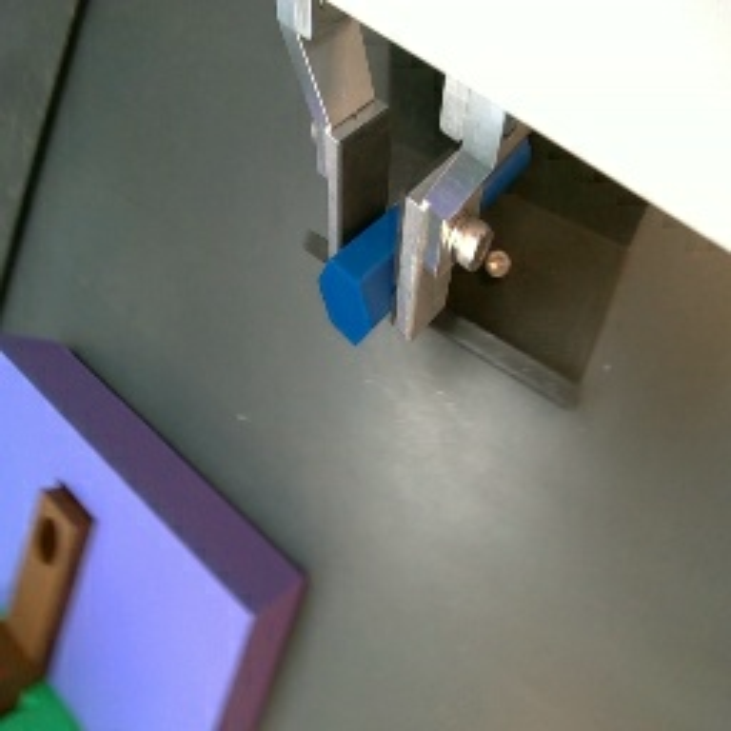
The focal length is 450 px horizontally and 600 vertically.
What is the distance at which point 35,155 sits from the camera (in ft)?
1.14

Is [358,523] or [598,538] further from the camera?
[358,523]

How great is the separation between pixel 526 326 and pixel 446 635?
0.383ft

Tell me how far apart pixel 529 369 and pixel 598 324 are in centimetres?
5.2

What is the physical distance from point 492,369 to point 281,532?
13.4cm

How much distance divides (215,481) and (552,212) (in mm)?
214

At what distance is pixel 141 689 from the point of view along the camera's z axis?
216mm

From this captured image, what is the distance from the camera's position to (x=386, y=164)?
14.6 cm

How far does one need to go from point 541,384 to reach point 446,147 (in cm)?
10.2

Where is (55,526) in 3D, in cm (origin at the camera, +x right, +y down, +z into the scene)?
(-16.4, 6.5, 24.1)

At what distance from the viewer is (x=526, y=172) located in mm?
198

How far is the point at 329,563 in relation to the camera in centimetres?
24.0

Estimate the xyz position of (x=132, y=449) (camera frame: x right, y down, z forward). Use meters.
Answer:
(-0.129, 0.035, 0.256)

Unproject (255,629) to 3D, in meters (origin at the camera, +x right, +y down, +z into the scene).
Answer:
(-0.046, 0.089, 0.202)

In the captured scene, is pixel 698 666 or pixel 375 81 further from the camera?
pixel 375 81

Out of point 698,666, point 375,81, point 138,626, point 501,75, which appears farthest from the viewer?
point 375,81

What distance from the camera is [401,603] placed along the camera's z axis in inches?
8.84

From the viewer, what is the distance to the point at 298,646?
0.24 meters

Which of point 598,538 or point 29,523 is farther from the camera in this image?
point 29,523

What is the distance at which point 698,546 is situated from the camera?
180 mm

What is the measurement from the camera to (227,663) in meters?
0.20

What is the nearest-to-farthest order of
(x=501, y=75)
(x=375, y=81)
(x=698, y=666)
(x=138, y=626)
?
1. (x=501, y=75)
2. (x=698, y=666)
3. (x=138, y=626)
4. (x=375, y=81)
